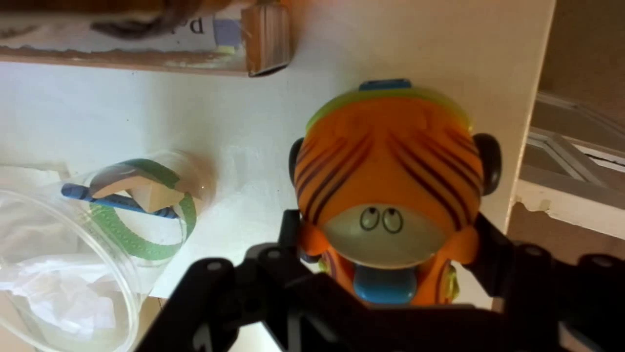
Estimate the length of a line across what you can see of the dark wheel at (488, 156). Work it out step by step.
Physical size ≈ 2.6 cm
Edges: (485, 133), (494, 191)
Size in the image = sqrt((494 - 485)^2 + (191 - 133)^2) = 59 px
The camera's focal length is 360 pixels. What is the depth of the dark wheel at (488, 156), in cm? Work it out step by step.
Depth = focal length * physical size / size in the image = 360 * 2.6 / 59 = 15.9 cm
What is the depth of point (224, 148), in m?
0.234
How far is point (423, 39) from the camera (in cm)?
18.0
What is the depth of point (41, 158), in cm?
27.4
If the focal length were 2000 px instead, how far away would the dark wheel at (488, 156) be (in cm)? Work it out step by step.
Depth = focal length * physical size / size in the image = 2000 * 2.6 / 59 = 88.1 cm
